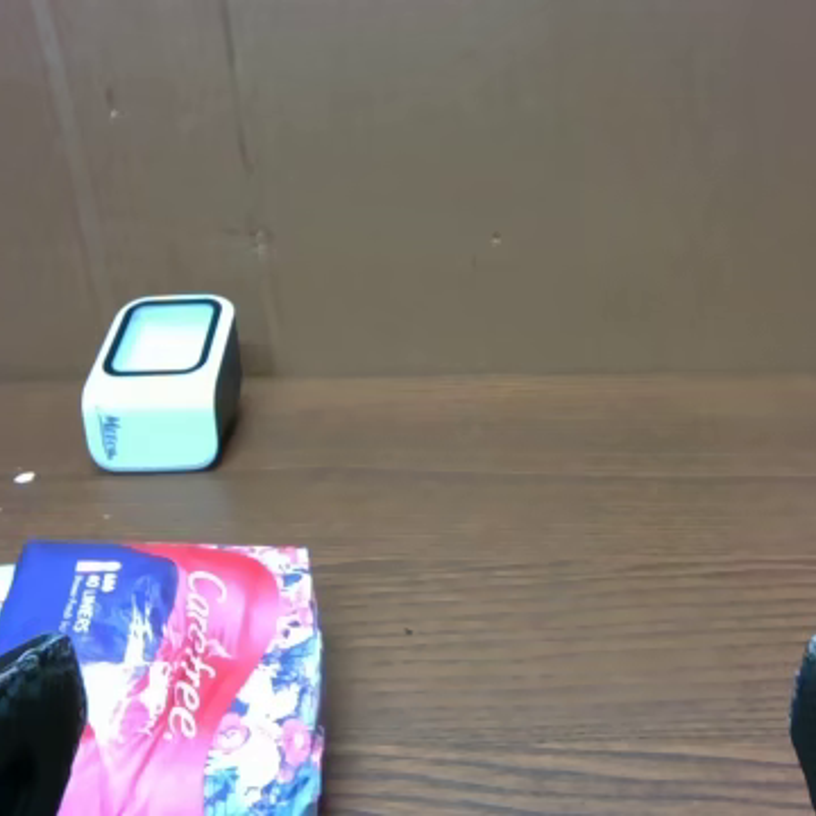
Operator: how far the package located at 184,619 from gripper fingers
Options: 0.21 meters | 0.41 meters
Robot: 0.21 meters
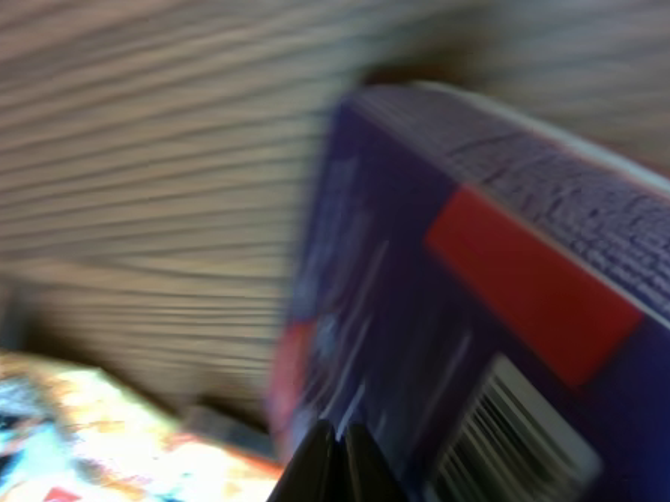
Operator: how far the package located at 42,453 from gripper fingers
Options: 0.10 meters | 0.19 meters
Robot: 0.19 meters
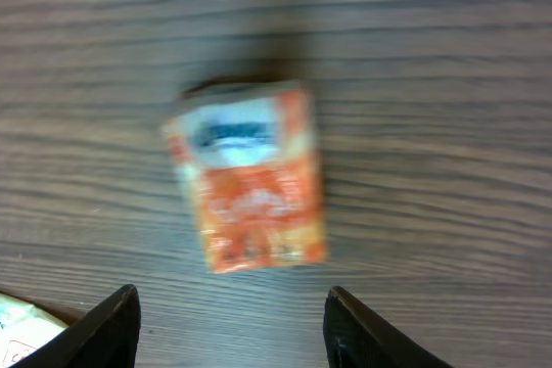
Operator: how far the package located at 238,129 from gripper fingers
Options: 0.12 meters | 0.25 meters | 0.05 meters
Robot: 0.05 meters
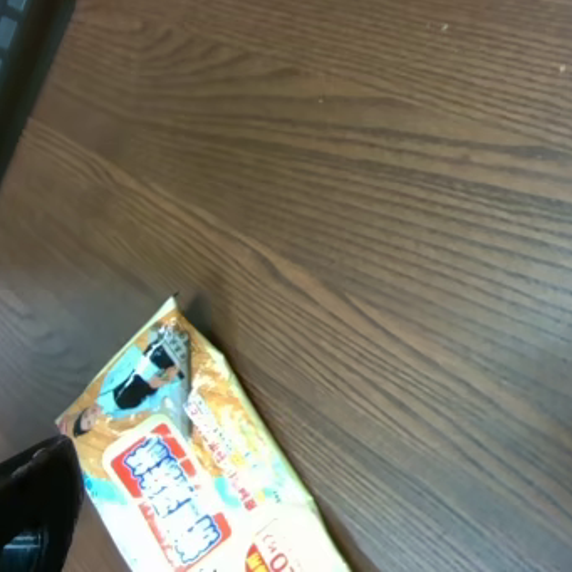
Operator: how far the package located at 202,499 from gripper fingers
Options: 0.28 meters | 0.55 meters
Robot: 0.28 meters
